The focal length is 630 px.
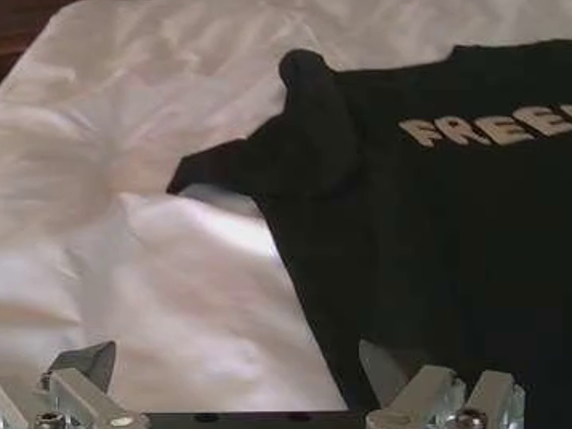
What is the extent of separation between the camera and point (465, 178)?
0.50 metres

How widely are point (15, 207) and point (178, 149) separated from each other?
232mm

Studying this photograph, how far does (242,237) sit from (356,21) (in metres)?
0.73

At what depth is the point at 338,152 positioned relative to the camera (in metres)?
0.53

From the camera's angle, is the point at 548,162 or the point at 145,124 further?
the point at 145,124

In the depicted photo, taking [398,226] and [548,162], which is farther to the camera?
[548,162]

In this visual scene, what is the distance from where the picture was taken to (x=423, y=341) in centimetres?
34.1

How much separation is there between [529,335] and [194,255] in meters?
0.21

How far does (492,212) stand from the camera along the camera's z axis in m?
0.45

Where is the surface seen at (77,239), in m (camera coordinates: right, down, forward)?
(-0.140, 0.017, 0.411)

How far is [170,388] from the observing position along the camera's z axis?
329 millimetres

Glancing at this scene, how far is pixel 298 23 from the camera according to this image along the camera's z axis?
106.7 centimetres

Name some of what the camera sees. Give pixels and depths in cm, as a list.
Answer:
- shirt (494, 239): 42.4 cm

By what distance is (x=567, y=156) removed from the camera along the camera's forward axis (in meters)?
0.52

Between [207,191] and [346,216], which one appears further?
[207,191]

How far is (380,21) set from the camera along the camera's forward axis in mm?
1044

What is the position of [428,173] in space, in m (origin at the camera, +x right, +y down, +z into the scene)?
(0.110, -0.032, 0.511)

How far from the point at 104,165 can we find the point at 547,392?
44.9 cm
